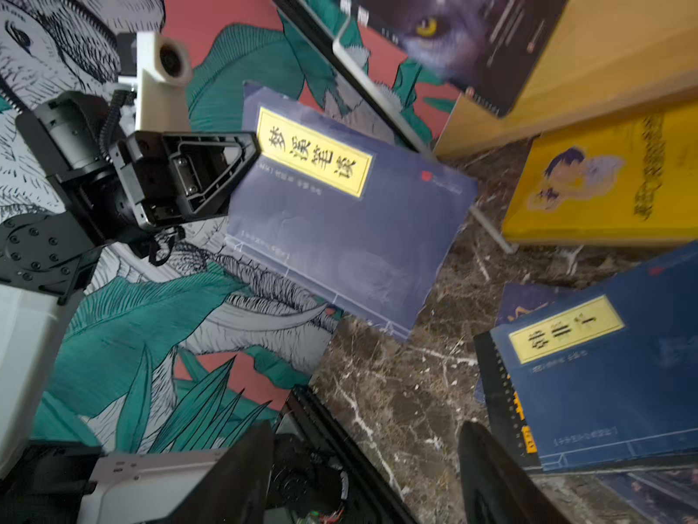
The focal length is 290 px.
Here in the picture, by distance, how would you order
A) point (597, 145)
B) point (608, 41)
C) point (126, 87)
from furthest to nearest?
point (597, 145) > point (126, 87) > point (608, 41)

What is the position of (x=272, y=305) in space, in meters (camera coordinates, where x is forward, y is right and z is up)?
(0.720, -0.184, -0.099)

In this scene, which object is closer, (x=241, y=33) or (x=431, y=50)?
(x=431, y=50)

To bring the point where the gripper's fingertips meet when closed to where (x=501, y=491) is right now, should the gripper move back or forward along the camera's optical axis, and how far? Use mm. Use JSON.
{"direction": "back", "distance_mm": 29}

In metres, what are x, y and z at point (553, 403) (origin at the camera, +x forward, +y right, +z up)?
(0.267, 0.195, -0.125)

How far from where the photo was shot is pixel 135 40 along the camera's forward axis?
0.244m

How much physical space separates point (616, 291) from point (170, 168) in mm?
404

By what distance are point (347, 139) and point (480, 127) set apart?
0.172 m

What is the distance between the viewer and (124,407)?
59.9 cm

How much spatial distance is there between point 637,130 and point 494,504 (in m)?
0.442

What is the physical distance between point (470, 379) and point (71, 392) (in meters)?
0.708

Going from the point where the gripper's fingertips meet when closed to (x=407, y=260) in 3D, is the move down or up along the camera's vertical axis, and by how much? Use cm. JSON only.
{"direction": "up", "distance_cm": 5.3}

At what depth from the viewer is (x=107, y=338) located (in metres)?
0.582

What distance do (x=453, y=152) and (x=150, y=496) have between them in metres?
0.493

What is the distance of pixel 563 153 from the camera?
0.391 meters

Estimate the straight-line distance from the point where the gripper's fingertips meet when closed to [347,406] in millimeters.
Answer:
520

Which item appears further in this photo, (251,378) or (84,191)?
(251,378)

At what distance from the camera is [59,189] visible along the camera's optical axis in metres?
0.273

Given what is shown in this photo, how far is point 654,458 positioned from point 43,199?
0.843 metres

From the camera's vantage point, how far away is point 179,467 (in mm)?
355

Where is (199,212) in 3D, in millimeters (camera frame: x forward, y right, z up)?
(252, -125, 38)

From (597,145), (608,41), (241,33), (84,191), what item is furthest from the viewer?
(241,33)

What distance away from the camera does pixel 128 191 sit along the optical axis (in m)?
0.238

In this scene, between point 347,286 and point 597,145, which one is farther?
point 597,145

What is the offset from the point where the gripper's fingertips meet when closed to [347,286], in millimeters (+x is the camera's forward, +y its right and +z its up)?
(134, -6, 35)

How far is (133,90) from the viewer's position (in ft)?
0.857

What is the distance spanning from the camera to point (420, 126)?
830mm
